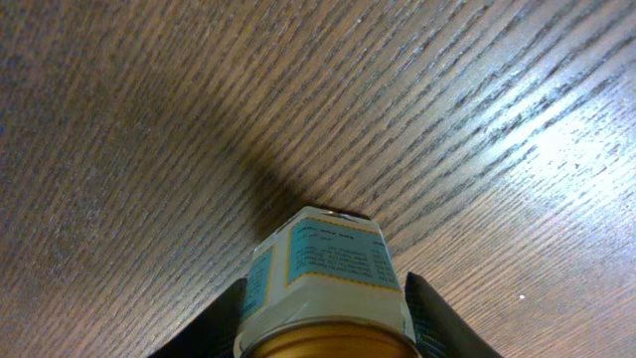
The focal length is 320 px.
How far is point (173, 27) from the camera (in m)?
0.075
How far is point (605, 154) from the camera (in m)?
0.093
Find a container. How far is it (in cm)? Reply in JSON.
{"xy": [325, 308], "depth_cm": 6.5}
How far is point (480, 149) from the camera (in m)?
0.092
